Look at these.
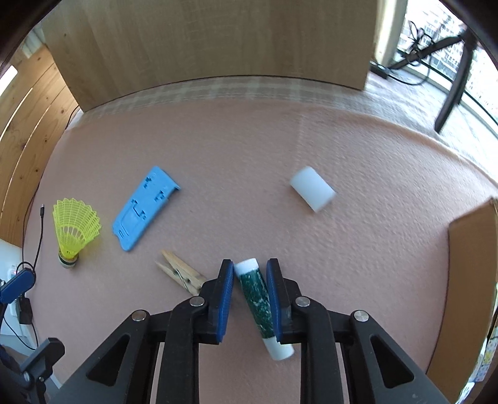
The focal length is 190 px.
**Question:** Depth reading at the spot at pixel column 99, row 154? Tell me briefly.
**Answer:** About 200 mm from the camera.

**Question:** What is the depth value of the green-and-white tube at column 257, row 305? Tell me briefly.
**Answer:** 109 mm.

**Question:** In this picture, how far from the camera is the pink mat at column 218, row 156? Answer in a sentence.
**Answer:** That's 160 mm.

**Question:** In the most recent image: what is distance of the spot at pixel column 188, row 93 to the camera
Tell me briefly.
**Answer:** Somewhere near 200 mm.

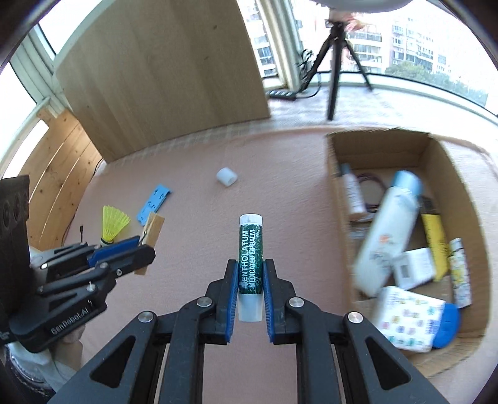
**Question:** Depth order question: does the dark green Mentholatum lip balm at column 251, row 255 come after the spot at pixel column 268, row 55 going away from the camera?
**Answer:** no

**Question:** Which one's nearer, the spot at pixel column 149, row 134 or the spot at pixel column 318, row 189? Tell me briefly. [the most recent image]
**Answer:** The spot at pixel column 318, row 189, I think.

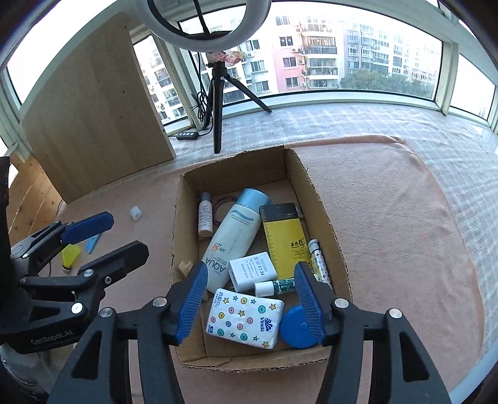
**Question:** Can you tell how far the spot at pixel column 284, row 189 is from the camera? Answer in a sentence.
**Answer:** I'd estimate 293 mm.

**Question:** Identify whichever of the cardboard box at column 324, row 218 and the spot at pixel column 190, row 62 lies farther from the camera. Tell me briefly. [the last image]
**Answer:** Farther: the spot at pixel column 190, row 62

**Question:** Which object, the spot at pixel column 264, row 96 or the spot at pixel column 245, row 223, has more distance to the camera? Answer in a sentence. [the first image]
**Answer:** The spot at pixel column 264, row 96, it's more distant.

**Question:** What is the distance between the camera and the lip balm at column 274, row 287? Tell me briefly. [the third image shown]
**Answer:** 196 mm from the camera.

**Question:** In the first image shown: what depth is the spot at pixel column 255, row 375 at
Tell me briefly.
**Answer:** 104 mm, roughly.

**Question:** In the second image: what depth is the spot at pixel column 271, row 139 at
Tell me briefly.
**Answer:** Approximately 304 mm.

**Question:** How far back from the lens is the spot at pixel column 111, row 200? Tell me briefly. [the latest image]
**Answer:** 401 mm or so.

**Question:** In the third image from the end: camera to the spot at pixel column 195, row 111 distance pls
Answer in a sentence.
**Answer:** It's roughly 185 mm from the lens.

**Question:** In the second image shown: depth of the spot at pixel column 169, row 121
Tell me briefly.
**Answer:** 373 mm.

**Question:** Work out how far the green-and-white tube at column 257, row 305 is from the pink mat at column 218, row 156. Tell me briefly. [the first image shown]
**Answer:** roughly 123 mm

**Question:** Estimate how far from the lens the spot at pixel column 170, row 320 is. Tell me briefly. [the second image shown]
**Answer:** 66 mm, roughly.

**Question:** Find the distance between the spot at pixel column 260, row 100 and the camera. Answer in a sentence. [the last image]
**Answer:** That's 413 mm.

